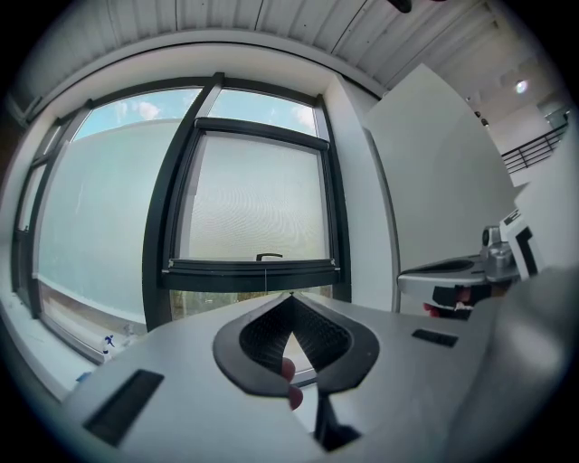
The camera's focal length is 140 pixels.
Input: Range to point <254, 240> (mm)?
Output: 658 mm
Input: Depth to point <209, 209>, please. I need it in mm.
Output: 612 mm
Input: Work out how far point <350, 293> is from the camera's viewpoint. I need it in mm.
Output: 654 mm
Input: Give the depth of point <367, 250> relative to the camera. I need it in mm.
Output: 582 mm
Input: How far is point <171, 249> from me, looking through this camera (mm)?
Output: 473 mm
Input: what is distance of point <407, 266> to the camera
I need it in mm.
Output: 390 mm
